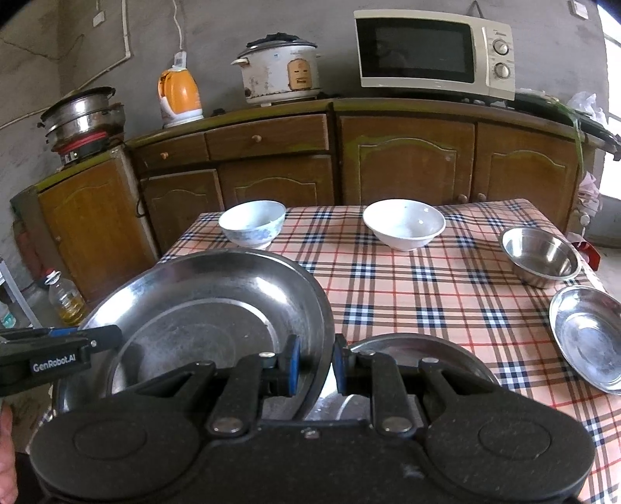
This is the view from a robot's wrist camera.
If you measured straight from the small steel bowl at column 539, row 255 to point column 106, row 292 with a ruler, what would you get?
=> It's about 147 cm.
Estimate how far from the lens point column 97, row 296 is.
=> Point column 97, row 296 sits about 102 cm away.
Are the camera and the smaller steel plate at column 419, row 349 separated by more than 70 cm?
=> No.
Distance of the small steel bowl at column 539, row 255 from the lens?
=> I'd say 42 cm.
Has the table at column 446, row 279 got more than 70 cm of space between it and the camera?
=> No.
